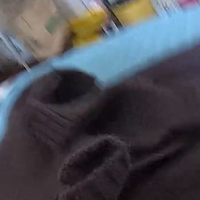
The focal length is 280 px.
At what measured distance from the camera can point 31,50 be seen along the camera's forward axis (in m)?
1.628

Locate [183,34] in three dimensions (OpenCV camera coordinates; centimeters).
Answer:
(12.6, -10.2, 40.7)

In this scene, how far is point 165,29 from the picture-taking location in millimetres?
457

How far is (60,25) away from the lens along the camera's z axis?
166.6 centimetres

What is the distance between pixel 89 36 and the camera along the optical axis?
5.864ft

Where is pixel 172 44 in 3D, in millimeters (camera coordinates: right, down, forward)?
(106, -82, 400)

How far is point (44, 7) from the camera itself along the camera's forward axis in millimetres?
1596

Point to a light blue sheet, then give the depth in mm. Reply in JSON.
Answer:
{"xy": [125, 48], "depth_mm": 487}

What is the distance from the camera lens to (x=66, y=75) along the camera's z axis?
230 mm

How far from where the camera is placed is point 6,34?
1652 millimetres

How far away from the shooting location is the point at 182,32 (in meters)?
0.415
